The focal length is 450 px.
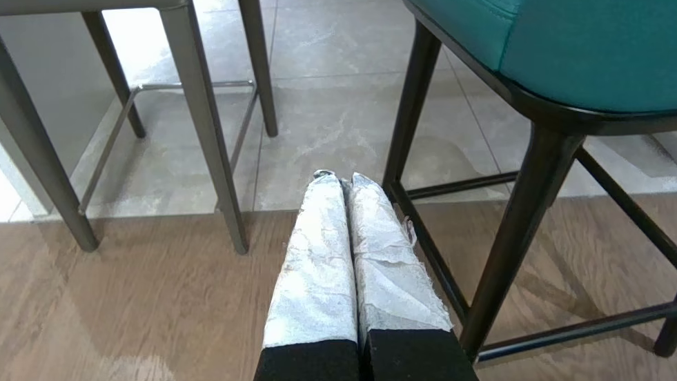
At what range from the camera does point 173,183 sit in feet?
3.644

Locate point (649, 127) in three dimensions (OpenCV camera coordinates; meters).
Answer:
(0.247, -0.050, 0.380)

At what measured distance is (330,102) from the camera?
1.371 meters

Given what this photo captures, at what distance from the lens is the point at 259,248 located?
96.3 cm

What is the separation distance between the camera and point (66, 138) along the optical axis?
1128 millimetres

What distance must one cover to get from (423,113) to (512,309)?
0.643m

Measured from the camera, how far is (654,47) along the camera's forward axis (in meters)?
0.322

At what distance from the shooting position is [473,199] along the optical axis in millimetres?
1065

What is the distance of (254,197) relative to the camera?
3.544ft

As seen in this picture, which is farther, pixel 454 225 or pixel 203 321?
pixel 454 225

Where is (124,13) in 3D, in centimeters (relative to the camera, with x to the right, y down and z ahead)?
(-91.8, -75.9, 189.3)

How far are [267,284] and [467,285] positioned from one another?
0.398 meters

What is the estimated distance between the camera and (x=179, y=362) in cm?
77.7

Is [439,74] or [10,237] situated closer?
[10,237]

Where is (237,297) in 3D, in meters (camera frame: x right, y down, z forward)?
(-0.201, 0.213, 0.875)

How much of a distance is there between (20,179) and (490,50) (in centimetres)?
101.1

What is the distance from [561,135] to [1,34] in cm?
108.0

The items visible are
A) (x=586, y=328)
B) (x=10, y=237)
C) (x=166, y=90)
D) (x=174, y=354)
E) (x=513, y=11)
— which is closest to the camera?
(x=513, y=11)

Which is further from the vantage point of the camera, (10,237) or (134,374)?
(10,237)

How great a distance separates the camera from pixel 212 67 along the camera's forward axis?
5.106 feet

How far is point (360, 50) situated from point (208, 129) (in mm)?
991

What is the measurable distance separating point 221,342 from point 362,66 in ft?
3.391

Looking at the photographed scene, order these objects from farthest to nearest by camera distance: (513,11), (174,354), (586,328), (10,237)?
(10,237)
(174,354)
(586,328)
(513,11)
